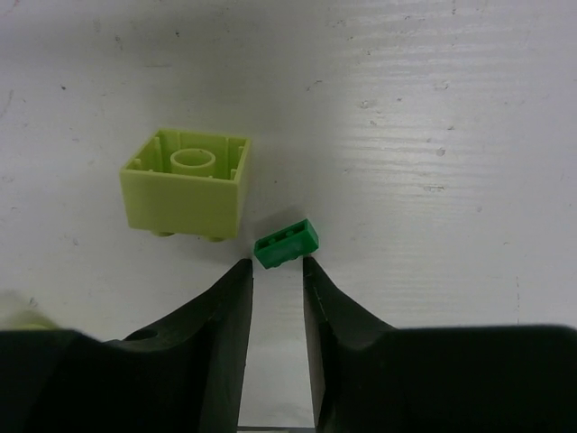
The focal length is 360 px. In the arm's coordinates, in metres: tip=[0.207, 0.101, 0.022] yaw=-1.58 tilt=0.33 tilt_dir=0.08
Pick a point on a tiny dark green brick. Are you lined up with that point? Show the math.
Tiny dark green brick: pixel (295, 241)
Where the gripper would land: (277, 265)
Offset right in the picture ≈ 0.008 m
Offset up in the picture ≈ 0.015 m
Picture right, in the arm's axes = (cos(yaw), sin(yaw)) = (cos(-1.58), sin(-1.58)) = (-0.009, -1.000)
Picture up, in the arm's axes = (-sin(yaw), cos(yaw)) = (1.000, -0.009)
Move = offset right × picture right + offset up × picture up = 0.008 × (-0.009, -1.000) + 0.015 × (1.000, -0.009) = (0.015, -0.008) m
Goal = tip + move = (0.207, 0.101) + (0.015, -0.008) = (0.222, 0.093) m
Distance to move = √(0.015² + (-0.008)²) = 0.017 m
Lined up (within 0.02 m)? 0.017 < 0.02, so yes
